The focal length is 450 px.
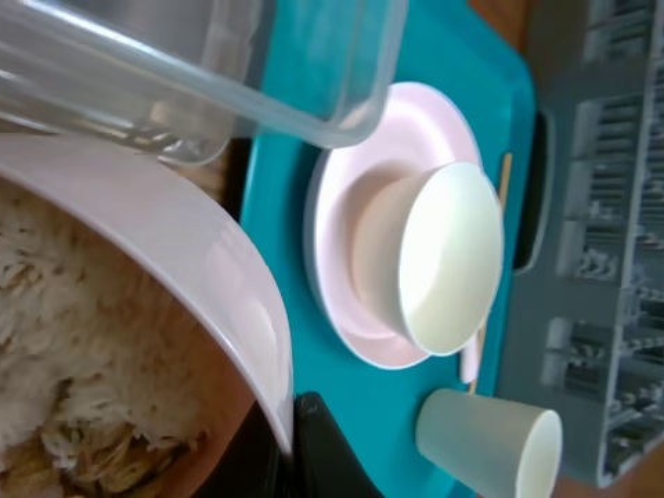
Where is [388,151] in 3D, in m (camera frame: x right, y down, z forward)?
(0.035, -0.063, 0.296)

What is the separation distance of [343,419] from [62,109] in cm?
24.3

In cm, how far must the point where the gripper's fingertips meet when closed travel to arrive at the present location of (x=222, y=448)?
2.8

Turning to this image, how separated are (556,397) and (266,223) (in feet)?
1.012

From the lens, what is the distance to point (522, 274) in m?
0.427

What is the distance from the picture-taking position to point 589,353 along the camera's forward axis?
38.6 centimetres

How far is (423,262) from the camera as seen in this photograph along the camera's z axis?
1.105ft

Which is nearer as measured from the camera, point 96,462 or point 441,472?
point 96,462

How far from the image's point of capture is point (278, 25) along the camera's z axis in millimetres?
219

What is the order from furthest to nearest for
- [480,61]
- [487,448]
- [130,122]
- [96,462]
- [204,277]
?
[480,61]
[487,448]
[130,122]
[96,462]
[204,277]

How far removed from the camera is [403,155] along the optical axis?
0.308 meters

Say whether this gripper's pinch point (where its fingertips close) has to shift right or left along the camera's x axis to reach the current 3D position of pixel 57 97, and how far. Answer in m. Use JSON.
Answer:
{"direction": "left", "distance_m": 0.091}

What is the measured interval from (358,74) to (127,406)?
12.2cm

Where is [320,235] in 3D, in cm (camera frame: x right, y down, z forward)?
(-0.7, -0.7, 24.2)

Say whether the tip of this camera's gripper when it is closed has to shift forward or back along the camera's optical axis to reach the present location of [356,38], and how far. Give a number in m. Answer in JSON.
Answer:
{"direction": "forward", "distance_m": 0.059}

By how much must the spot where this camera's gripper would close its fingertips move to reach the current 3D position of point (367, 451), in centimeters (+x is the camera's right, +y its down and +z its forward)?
(3.4, 10.9, 22.6)

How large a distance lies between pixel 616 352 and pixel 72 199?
0.417 m

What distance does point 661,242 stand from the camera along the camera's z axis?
2.006ft

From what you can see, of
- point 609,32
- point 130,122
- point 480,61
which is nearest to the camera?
point 130,122

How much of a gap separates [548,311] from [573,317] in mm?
19

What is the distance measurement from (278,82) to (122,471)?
0.552ft

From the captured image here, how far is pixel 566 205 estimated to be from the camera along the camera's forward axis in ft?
1.348

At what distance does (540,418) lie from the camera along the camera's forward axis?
0.313 m

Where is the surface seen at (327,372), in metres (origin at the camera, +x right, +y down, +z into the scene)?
(-0.004, 0.078, 0.284)

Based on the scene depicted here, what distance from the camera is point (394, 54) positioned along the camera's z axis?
0.146 m

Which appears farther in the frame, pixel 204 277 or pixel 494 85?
pixel 494 85
